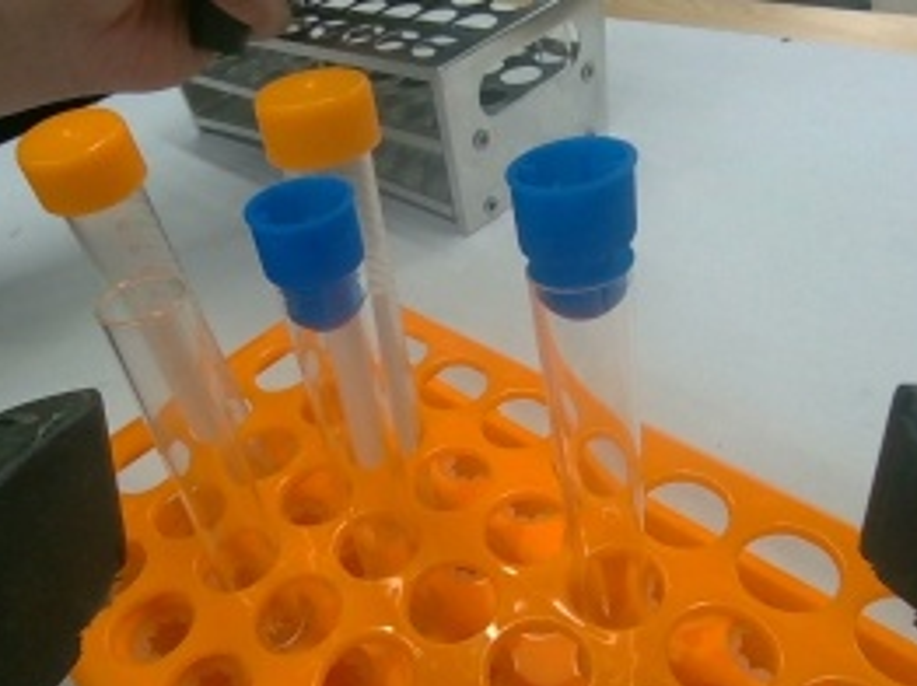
<question>which direction does the blue-capped tube located at x=568, y=176 need to be dragged to reach the blue cap located at x=299, y=211, right or left?
a. right b. left</question>
<answer>b.</answer>
<question>Horizontally in the photo, is the path from the orange-capped tube located at x=316, y=106 to the blue-capped tube located at x=568, y=176 to the right or to the left?
a. right b. left</question>
<answer>a.</answer>
<question>Which direction in the image, down or up, should the blue cap located at x=299, y=211 be moved toward the orange-capped tube located at x=316, y=106?
a. up b. down</question>
<answer>a.</answer>
<question>Is the width of the blue cap located at x=299, y=211 larger than 0.03 metres?
a. Yes b. No</question>
<answer>b.</answer>
